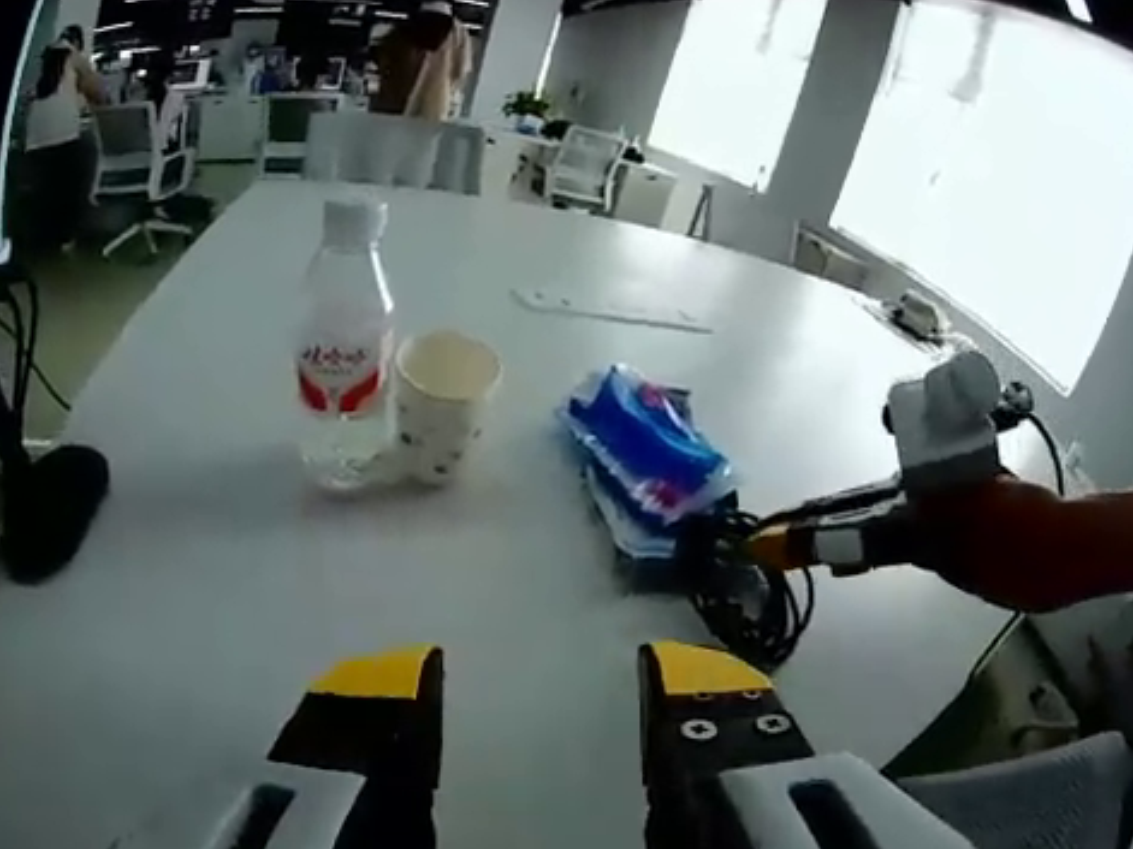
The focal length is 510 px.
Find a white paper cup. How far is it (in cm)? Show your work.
Location: (448, 371)
Opposite edges: (448, 333), (448, 482)
Span in the image = 482 − 333 = 149 px
Actual span ≈ 9.7 cm
Depth = focal length × actual span / span in the image = 510 × 9.7 / 149 = 33.2 cm
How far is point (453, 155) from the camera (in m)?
1.08
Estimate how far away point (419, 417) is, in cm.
28.5
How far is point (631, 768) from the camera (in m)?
0.20
